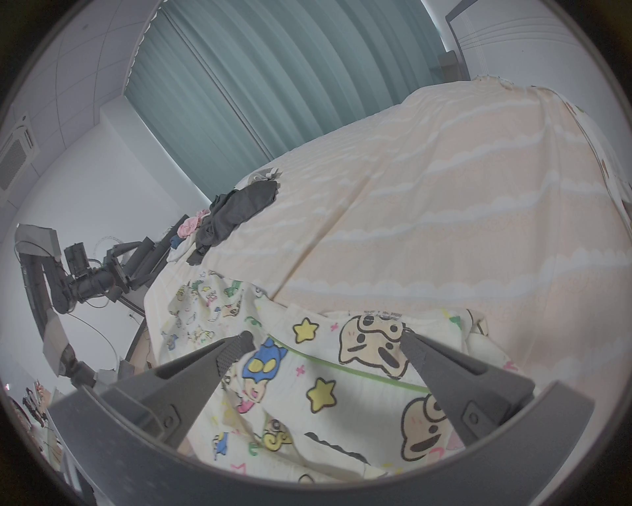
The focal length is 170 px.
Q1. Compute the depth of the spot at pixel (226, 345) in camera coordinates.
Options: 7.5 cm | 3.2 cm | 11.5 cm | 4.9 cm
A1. 7.5 cm

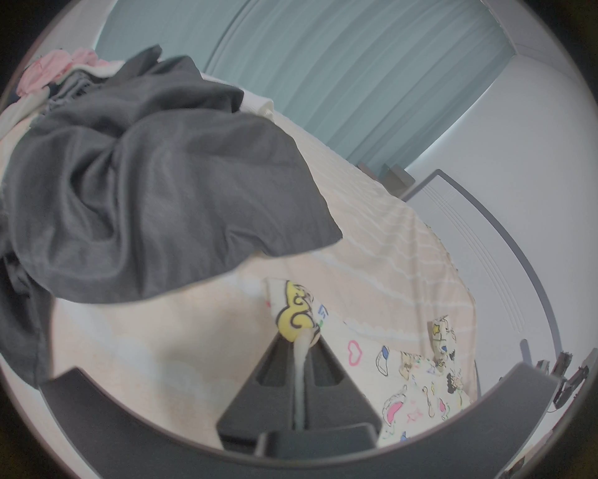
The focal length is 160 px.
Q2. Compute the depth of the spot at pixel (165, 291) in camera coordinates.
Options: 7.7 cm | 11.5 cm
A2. 7.7 cm

